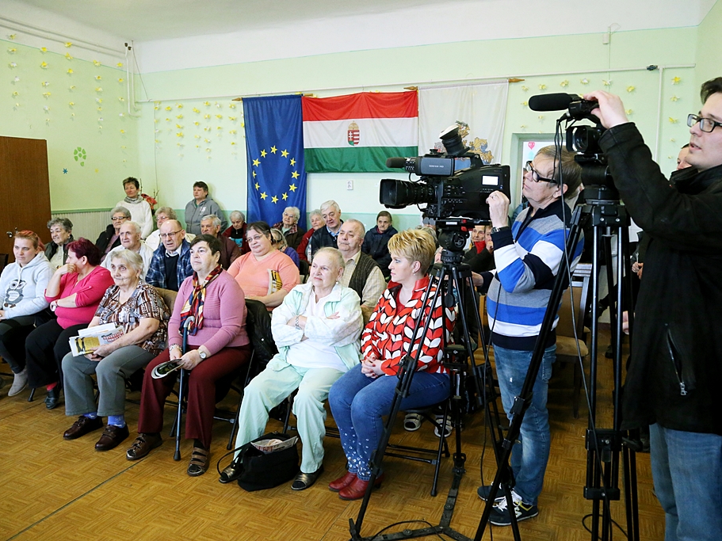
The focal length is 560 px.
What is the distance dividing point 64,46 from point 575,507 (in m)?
7.77

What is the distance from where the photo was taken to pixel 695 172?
140cm

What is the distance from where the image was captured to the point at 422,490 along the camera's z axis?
2.57 m

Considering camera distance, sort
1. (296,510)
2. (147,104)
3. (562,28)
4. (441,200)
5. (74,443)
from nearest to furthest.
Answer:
(441,200), (296,510), (74,443), (562,28), (147,104)

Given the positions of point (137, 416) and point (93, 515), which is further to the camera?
point (137, 416)

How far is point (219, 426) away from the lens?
3359mm

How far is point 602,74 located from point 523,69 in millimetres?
815

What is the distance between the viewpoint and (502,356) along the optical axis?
2097mm

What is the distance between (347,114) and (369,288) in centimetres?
396

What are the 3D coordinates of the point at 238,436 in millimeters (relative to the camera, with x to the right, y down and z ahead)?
(-607, 820, 2779)

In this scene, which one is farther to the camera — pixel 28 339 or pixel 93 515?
pixel 28 339

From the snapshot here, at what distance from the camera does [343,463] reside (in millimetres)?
2858

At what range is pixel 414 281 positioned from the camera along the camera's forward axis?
2.60 metres

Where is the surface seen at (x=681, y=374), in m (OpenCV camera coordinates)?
(0.72, 0.23, 1.23)

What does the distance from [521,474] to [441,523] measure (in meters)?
0.39

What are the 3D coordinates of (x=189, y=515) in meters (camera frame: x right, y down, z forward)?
(-0.74, 1.05, 2.42)

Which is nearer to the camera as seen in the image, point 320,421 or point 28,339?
point 320,421

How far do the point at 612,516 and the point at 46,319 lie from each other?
12.5ft

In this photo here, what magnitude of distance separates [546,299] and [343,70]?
564 centimetres

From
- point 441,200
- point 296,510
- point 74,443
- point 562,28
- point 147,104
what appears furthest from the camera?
point 147,104

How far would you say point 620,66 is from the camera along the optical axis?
18.4 ft

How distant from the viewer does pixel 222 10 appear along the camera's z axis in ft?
22.0

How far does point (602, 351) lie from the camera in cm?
469
